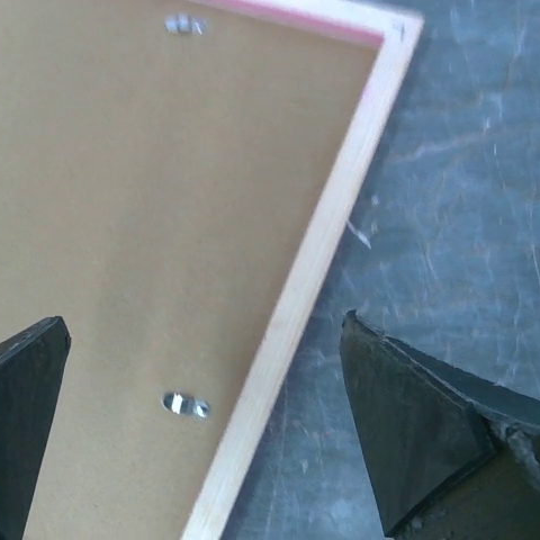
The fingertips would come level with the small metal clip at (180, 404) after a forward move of 1.8 centimetres.
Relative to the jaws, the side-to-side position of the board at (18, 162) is 10.8 centimetres left.
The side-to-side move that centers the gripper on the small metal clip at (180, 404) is 1.1 centimetres left.
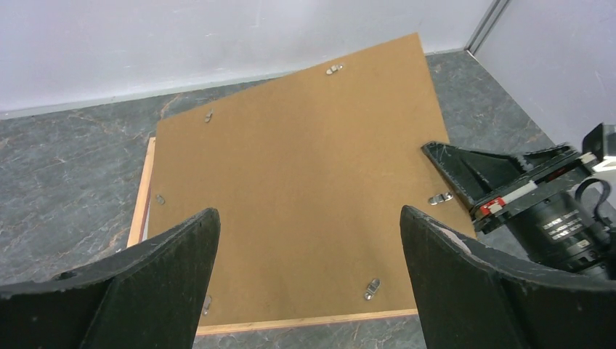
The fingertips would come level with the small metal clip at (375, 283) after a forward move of 3.0 centimetres.
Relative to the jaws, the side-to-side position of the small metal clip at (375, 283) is 6.2 centimetres right.
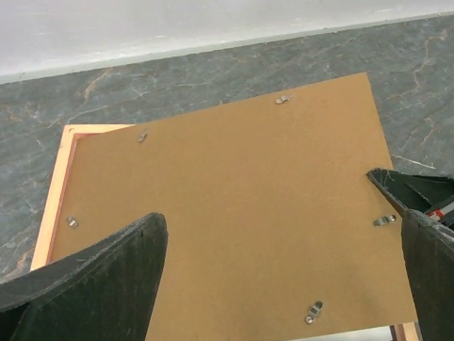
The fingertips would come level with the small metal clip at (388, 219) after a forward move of 12.8 centimetres.
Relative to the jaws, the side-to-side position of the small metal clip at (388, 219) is 9.7 centimetres right.
